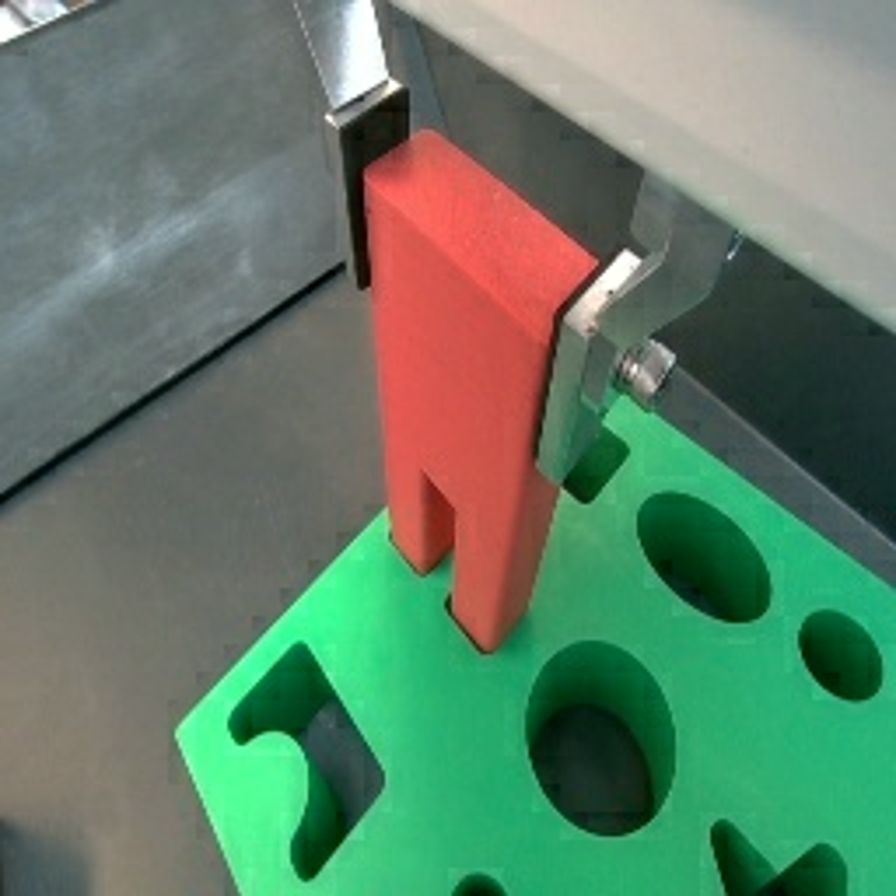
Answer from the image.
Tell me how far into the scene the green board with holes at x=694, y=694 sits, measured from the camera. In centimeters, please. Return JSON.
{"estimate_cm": 19.9}
